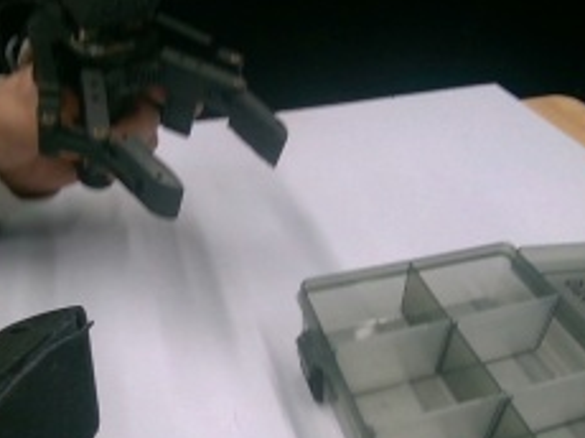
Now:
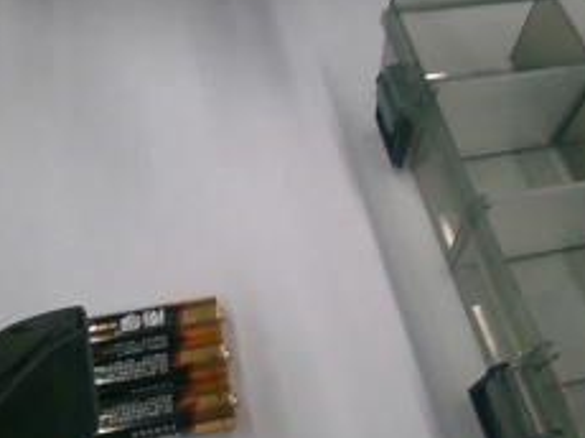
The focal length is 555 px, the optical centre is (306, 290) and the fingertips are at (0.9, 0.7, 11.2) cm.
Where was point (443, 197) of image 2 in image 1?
[350, 426]
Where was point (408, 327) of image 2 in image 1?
out of view
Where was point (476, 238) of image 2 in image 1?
out of view
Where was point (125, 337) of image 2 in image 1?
out of view
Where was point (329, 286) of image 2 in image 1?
out of view
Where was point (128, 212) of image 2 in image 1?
out of view
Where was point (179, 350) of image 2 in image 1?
out of view
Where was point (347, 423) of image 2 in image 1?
out of view
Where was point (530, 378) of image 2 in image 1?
out of view
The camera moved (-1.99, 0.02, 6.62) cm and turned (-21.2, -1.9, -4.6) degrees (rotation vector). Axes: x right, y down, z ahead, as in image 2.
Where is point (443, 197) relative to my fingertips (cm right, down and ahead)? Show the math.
Match in image 1: (350, 426)
Lens distortion: small
With the camera's turn undone = (350, 426) rotated by (21.2, 1.9, 4.6) degrees = (365, 222)
Shift in x = 365 − 443 = -78 px
Pixels from centre = 365 − 306 = 59 px
Depth = (focal length × move right − pixels from centre × move ahead) ÷ shift = (555 × (-1.99) − 59 × 6.62) ÷ (-78) = (-1104.45 − 390.58) ÷ (-78) = -1495.03 ÷ (-78) = 19.2 cm
Right of the camera = (x − centre x) × depth ÷ focal length = (443 − 306) × 19.2 ÷ 555 = 4.7 cm
Down from the camera = (y − centre y) × depth ÷ focal length = (197 − 290) × 19.2 ÷ 555 = -3.2 cm
Offset = (right, down, depth) − fingertips = (4.7, -3.2, 19.2) − (0.9, 0.7, 11.2) = (3.8, -3.9, 8.0) cm
Is that point where the fingertips would close? no
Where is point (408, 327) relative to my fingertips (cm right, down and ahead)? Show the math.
Match in image 1: out of view, so can't triangulate
Estimated depth ≈ 19.3 cm
Right of the camera = (x − centre x) × depth ÷ focal length = (408 − 306) × 19.3 ÷ 555 = 3.5 cm
Down from the camera = (y − centre y) × depth ÷ focal length = (327 − 290) × 19.3 ÷ 555 = 1.3 cm
Offset = (right, down, depth) − fingertips = (3.5, 1.3, 19.3) − (0.9, 0.7, 11.2) = (2.6, 0.6, 8.1) cm
Is that point where the fingertips would close? no
